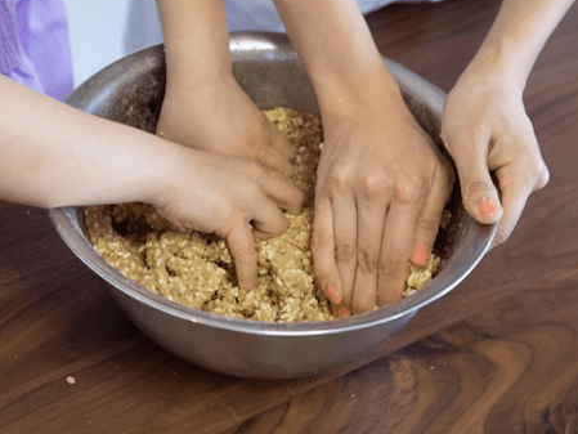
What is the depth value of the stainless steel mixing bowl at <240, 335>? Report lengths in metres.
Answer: Roughly 0.739 metres.
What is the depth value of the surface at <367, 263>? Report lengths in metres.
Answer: Roughly 0.870 metres.
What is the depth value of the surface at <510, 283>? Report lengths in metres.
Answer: Roughly 0.927 metres.
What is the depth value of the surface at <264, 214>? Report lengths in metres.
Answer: Roughly 0.890 metres.
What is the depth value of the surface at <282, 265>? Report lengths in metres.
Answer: Roughly 0.881 metres.
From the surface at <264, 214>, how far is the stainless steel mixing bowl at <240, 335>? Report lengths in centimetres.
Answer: approx 17.0 centimetres
